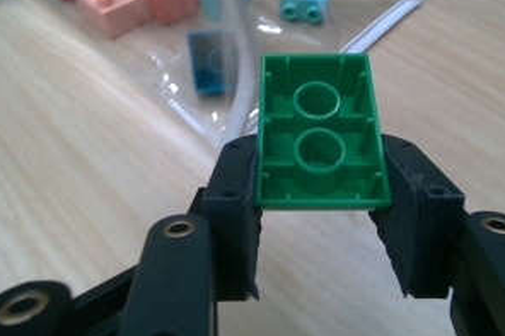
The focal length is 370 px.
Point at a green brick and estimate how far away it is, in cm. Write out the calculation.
Location: (318, 133)
Opposite edges: (258, 131), (379, 131)
Apparent span = 379 - 258 = 121 px
Actual span ≈ 3.1 cm
Depth = focal length × actual span / apparent span = 370 × 3.1 / 121 = 9.5 cm
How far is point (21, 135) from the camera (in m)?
0.184
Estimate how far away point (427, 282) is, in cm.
7.7
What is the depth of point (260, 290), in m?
0.148
